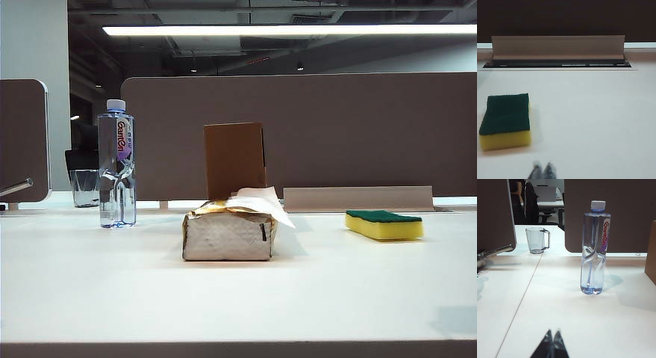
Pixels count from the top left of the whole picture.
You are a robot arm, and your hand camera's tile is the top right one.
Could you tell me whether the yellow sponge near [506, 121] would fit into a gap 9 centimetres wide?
Yep
